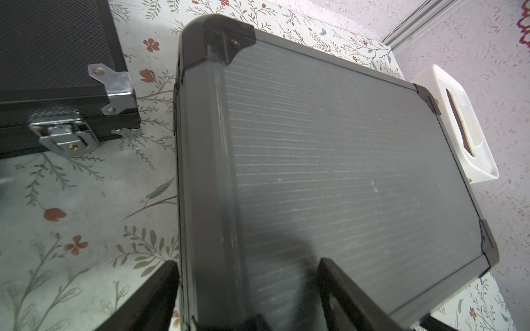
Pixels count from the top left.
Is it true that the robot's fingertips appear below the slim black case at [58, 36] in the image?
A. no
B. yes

B

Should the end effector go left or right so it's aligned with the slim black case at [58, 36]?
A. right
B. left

B

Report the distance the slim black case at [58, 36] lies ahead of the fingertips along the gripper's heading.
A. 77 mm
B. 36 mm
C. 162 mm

A

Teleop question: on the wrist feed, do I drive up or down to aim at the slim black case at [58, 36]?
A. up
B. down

A

